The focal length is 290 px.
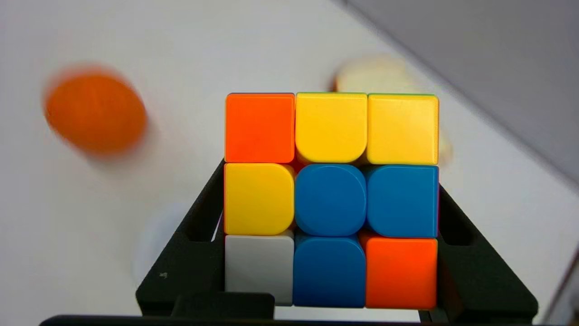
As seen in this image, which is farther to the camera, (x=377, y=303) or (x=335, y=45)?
(x=335, y=45)

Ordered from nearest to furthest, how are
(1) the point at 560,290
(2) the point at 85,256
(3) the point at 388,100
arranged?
1. (3) the point at 388,100
2. (2) the point at 85,256
3. (1) the point at 560,290

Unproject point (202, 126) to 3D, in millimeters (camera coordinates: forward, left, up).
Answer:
(327, 98, 43)

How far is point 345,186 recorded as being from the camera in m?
0.082

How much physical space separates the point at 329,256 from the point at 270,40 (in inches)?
14.00

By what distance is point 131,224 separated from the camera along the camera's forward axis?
11.06 inches

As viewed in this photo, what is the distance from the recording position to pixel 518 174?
359mm

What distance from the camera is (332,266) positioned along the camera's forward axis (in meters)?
0.083

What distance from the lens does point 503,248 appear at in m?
0.324

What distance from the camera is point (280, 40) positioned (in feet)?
1.262

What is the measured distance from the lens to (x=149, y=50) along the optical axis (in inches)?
13.85

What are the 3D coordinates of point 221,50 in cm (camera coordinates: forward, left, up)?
(36.7, 8.6, 14.4)

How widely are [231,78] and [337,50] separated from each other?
148mm

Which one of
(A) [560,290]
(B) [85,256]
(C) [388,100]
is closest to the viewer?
(C) [388,100]

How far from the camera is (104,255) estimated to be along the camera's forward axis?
268 millimetres

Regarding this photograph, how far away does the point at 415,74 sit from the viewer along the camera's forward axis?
39.1 centimetres

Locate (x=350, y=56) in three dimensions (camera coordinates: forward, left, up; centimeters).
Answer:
(39.1, -8.1, 14.5)

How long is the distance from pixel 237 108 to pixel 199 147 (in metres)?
0.249

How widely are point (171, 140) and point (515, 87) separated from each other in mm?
386

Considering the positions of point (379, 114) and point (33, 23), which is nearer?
point (379, 114)

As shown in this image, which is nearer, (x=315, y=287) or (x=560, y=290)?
(x=315, y=287)

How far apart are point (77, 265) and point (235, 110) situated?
27.4 centimetres

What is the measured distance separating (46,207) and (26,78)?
151 mm
